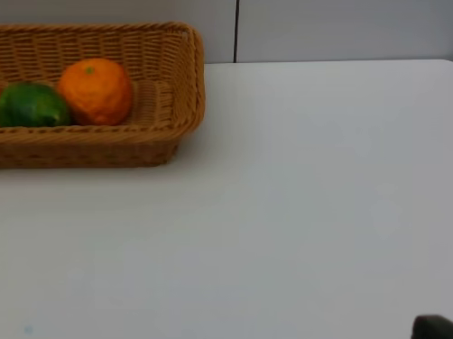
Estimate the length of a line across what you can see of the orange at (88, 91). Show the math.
Real size ~ 7.5 cm
Edge pixels: (60, 91), (132, 91)
Size in the image = 132 - 60 = 72 px
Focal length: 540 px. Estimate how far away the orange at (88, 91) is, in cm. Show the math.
Depth = focal length * real size / size in the image = 540 * 7.5 / 72 = 56.2 cm
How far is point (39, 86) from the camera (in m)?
0.541
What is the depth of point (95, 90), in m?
0.547
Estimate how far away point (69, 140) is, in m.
0.489
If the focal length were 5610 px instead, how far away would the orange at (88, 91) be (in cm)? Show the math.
Depth = focal length * real size / size in the image = 5610 * 7.5 / 72 = 584.4 cm
